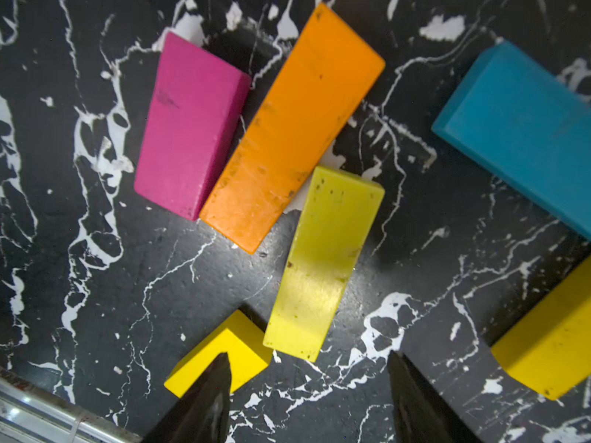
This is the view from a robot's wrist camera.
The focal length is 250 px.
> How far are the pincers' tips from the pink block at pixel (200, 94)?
4in
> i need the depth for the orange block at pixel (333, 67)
3in
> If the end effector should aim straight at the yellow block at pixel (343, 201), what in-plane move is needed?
right by 0in; up by 2in
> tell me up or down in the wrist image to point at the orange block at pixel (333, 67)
up
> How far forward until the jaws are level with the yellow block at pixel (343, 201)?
1in
